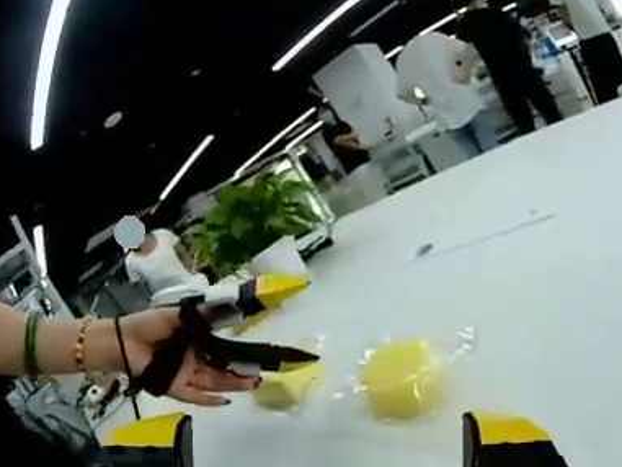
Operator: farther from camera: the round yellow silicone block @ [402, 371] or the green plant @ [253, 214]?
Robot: The green plant.
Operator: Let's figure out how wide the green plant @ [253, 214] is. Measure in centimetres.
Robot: Around 18.5 centimetres.
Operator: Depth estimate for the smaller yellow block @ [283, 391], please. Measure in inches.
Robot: Around 16.5 inches.
